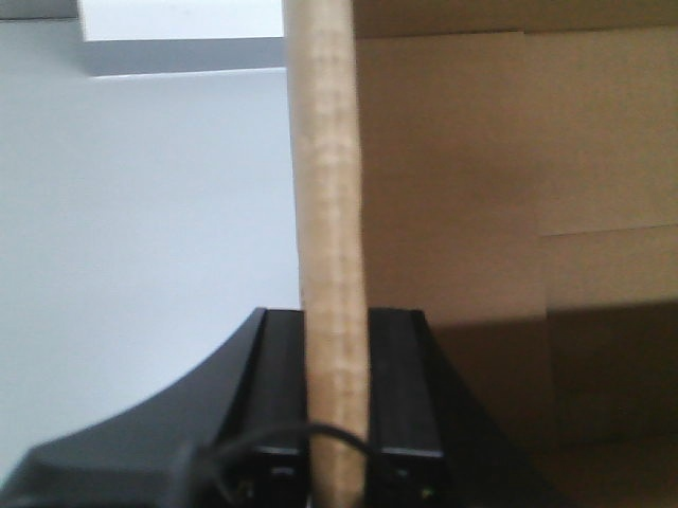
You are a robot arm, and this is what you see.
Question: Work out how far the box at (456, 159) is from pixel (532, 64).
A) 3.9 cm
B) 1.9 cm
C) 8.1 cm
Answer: C)

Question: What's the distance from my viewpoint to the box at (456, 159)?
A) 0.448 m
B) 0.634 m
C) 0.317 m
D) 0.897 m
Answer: C)

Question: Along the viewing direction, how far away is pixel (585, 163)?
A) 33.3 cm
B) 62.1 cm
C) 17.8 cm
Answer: A)

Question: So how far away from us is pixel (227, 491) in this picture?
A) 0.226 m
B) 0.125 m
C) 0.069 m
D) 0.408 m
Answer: C)

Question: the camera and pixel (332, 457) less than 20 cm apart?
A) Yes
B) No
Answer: A)

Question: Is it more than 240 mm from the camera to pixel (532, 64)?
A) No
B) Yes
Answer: B)

